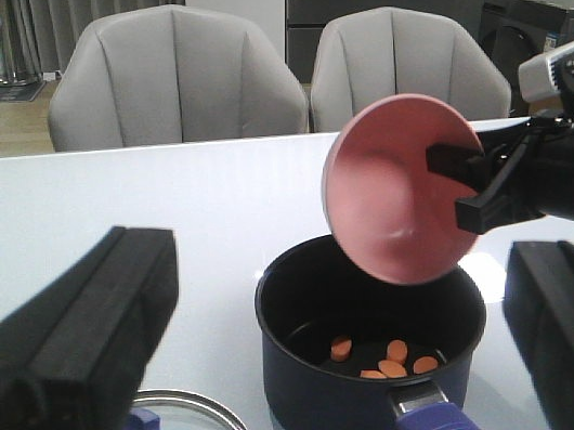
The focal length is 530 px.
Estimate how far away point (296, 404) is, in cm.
35.5
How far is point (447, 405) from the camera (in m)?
0.319
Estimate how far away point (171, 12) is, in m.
1.138
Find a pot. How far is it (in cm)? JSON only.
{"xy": [314, 297], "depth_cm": 47.7}
